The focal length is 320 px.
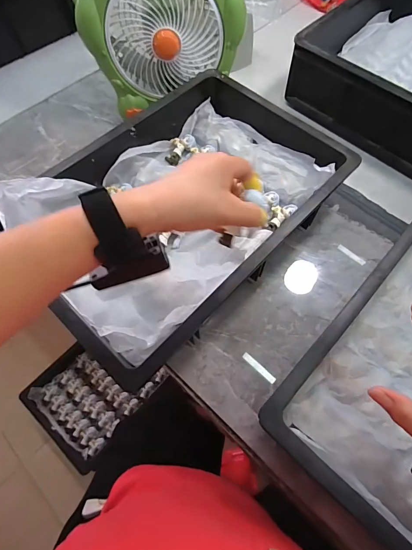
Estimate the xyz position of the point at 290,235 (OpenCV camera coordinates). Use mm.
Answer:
(135, -62, 506)

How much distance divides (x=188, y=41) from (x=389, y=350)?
0.549m

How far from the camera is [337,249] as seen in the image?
1.618 feet

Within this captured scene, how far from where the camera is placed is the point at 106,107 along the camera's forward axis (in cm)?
64.2

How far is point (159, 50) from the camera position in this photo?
50.5cm

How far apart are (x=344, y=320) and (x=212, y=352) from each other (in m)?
0.172

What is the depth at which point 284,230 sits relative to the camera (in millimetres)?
407

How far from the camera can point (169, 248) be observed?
491 millimetres

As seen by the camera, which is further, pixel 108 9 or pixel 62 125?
pixel 62 125

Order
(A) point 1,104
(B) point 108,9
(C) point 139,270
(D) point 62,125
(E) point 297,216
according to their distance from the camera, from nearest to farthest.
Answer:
(C) point 139,270, (E) point 297,216, (B) point 108,9, (D) point 62,125, (A) point 1,104

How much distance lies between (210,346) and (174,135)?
1.208 ft

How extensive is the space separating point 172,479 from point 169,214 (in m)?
0.355

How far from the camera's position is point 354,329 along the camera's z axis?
40.9 centimetres

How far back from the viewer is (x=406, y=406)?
234mm

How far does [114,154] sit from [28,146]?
221 millimetres

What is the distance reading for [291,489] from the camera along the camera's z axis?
0.371m

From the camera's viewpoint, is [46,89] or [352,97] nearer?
[352,97]

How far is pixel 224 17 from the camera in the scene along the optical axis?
490mm

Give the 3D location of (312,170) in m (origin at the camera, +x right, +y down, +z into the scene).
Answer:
(0.170, -0.166, 0.503)

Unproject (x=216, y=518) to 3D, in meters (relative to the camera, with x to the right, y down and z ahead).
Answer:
(0.010, 0.225, 0.300)

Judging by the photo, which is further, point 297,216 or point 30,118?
point 30,118

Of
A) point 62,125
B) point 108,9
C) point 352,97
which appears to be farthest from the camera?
point 62,125

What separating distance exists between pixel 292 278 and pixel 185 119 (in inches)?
12.96
